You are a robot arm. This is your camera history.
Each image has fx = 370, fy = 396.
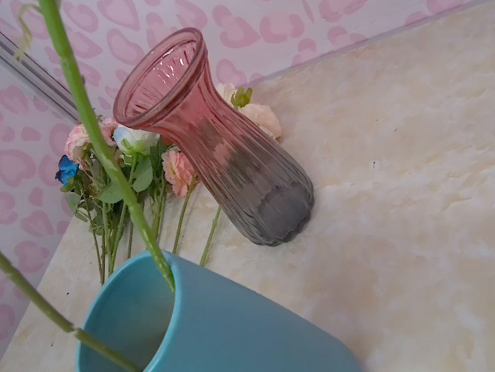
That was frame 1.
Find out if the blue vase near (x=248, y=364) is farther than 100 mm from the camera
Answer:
Yes.
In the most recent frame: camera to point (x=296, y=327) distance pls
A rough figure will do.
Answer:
About 230 mm.
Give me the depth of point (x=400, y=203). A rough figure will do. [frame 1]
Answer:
About 369 mm.
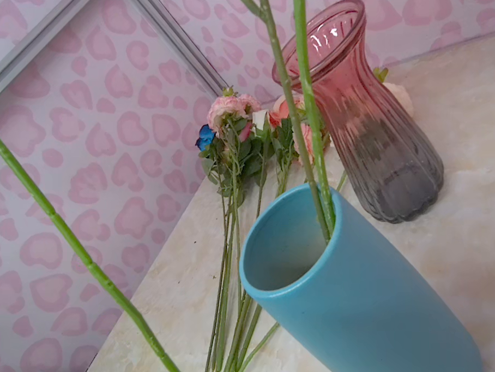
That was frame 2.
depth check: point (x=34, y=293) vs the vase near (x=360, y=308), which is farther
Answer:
Point (x=34, y=293).
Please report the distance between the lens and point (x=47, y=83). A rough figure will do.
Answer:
About 778 mm.
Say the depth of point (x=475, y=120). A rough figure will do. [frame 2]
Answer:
About 439 mm.
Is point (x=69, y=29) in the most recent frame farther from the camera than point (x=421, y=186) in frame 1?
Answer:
Yes.
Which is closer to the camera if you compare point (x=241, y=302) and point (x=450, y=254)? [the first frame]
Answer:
Point (x=241, y=302).
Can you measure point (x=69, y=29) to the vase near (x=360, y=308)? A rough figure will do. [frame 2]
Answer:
About 821 mm.
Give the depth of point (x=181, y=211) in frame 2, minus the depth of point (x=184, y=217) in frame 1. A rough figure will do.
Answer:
355 mm.
